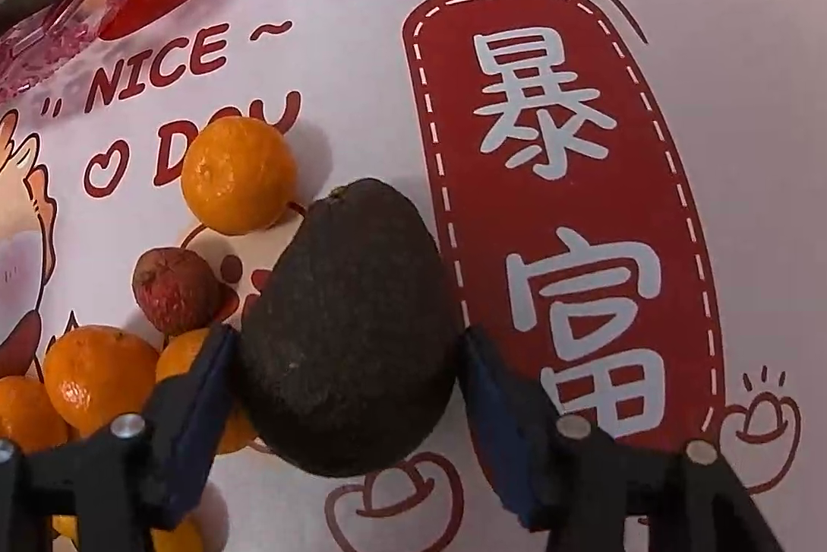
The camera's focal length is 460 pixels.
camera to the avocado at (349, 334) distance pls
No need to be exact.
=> 0.10 metres.
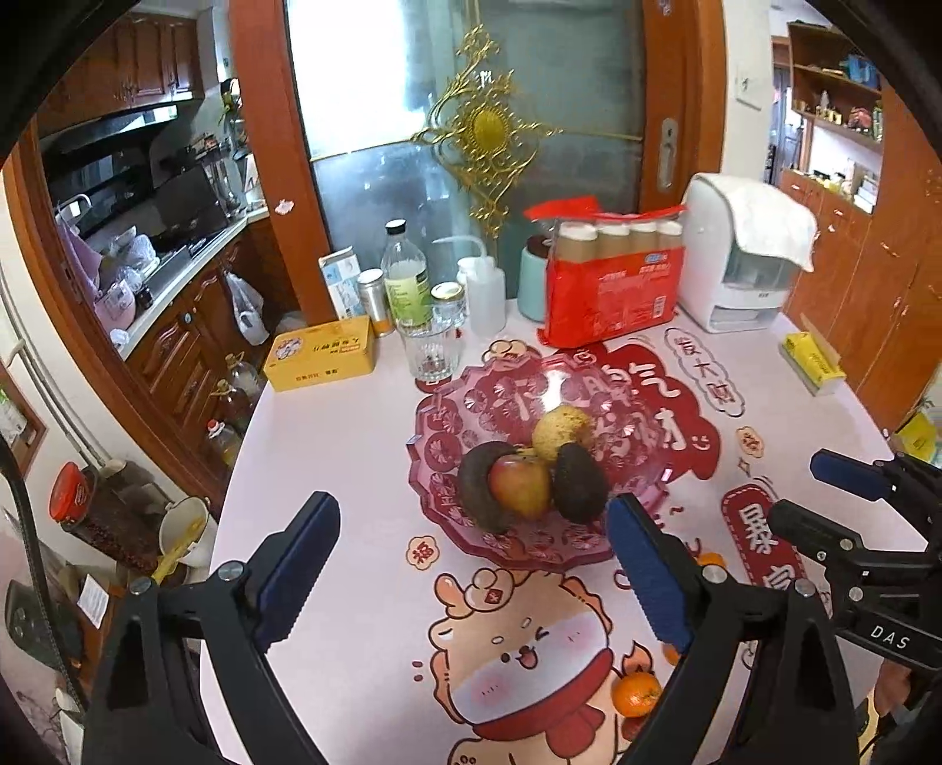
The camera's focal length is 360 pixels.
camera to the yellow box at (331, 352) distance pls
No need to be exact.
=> 0.53 metres.
